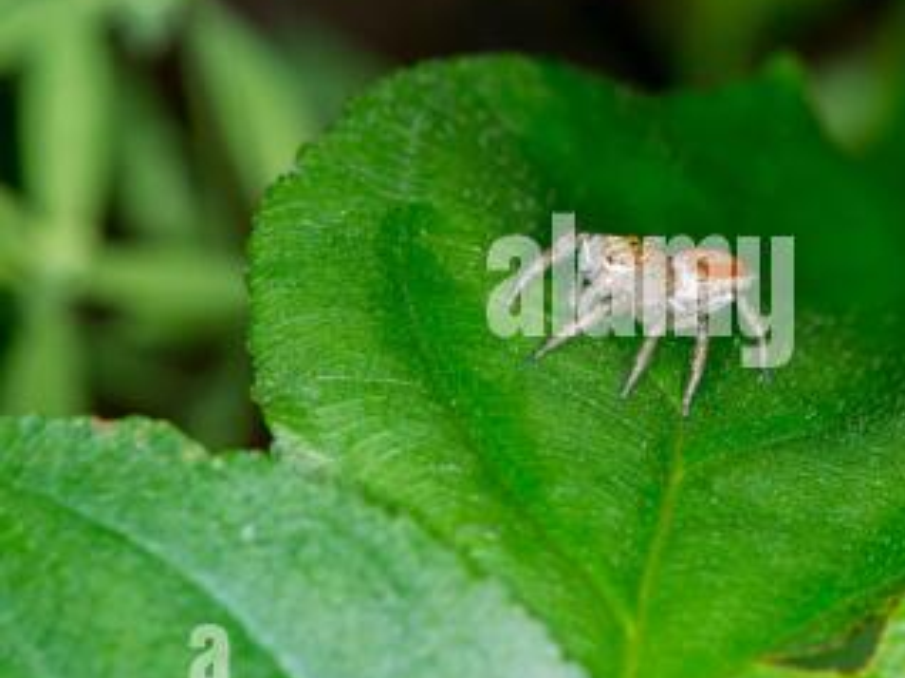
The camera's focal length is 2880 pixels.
For the jumping spider at (650, 294), is its width over 20 millimetres?
=> No.
How long does the jumping spider at (650, 294) measure from end to end (millimetres)? Number only.
=> 11
What is the direct line distance between the green leaf at (636, 485) and the jumping spider at (650, 294) (millimetres)? Number only.
=> 13
